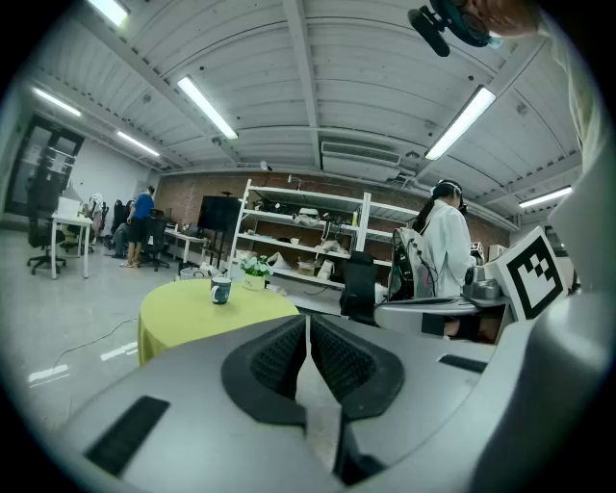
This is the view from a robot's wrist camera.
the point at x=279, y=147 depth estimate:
115.8 inches
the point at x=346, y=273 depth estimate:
76.7 inches
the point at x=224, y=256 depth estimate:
124.8 inches
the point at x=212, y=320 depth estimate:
15.9 inches
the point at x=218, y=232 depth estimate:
122.5 inches
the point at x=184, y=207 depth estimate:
146.5 inches
